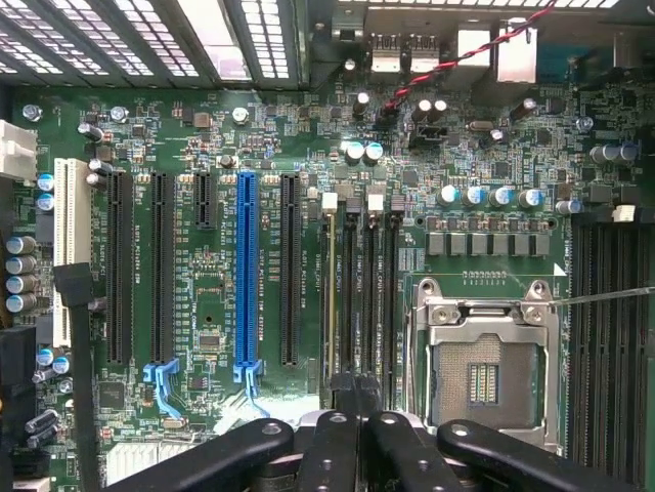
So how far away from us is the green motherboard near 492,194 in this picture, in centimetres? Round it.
20 centimetres
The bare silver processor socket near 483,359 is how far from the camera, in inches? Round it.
8 inches
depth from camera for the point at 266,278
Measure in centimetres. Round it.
20 centimetres
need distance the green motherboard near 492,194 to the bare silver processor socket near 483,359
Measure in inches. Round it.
3 inches
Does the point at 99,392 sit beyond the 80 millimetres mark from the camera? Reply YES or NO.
YES
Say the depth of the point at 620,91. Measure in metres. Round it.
0.20 metres
